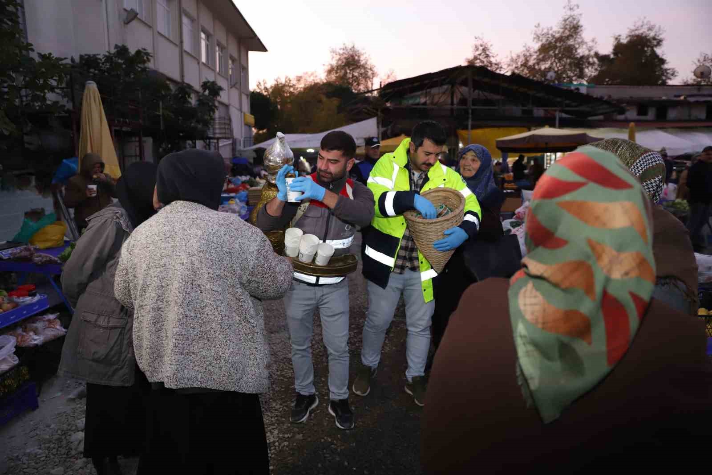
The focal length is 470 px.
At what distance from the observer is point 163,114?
391 inches

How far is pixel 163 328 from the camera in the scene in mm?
1902

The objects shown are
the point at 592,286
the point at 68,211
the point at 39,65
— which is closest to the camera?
the point at 592,286

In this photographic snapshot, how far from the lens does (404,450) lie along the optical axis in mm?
3061

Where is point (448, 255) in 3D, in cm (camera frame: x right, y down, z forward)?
(65, 13, 331)

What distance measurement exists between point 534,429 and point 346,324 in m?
2.21

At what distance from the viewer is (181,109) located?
11867mm

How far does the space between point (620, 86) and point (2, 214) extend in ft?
114

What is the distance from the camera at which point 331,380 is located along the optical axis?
3.34 metres

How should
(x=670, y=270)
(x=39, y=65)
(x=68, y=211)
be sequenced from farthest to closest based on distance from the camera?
(x=68, y=211) > (x=39, y=65) > (x=670, y=270)

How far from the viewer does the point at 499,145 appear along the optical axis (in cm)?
1122

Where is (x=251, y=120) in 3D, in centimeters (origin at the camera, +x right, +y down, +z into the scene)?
(-624, -698, 2817)

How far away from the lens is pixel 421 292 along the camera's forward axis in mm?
3486

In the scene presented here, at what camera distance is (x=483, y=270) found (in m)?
3.41

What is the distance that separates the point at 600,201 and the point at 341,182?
229cm

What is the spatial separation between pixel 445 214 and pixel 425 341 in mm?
1011

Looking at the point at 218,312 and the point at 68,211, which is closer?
the point at 218,312

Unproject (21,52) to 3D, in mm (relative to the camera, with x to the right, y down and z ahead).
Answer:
(-3419, -1883, 4812)

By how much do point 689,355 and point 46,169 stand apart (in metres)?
7.71

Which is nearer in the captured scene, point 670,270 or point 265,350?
point 670,270

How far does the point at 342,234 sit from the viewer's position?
3221 mm

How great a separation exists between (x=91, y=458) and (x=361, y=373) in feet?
6.24

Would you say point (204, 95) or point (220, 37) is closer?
point (204, 95)
